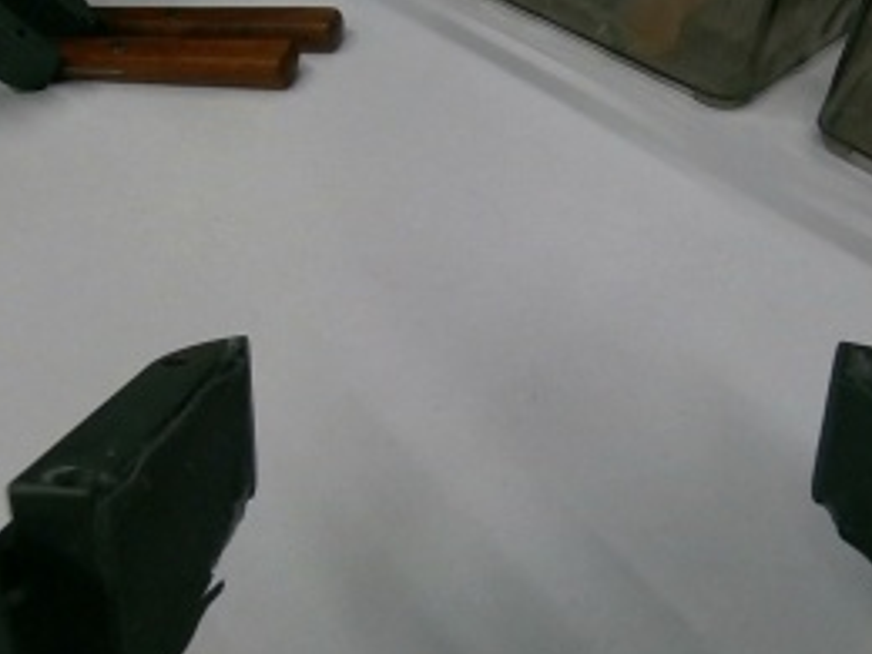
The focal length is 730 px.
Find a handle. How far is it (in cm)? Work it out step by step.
Location: (159, 62)
Edges: (61, 56), (296, 66)
Size in pixels = sqrt((296 - 61)^2 + (66 - 56)^2) = 235 px
Physical size: about 8.2 cm
Distance from the camera = focal length * physical size / size in pixels = 730 * 8.2 / 235 = 25.5 cm
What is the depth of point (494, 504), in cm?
13.8
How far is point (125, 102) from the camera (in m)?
0.24
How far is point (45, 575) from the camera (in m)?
0.06
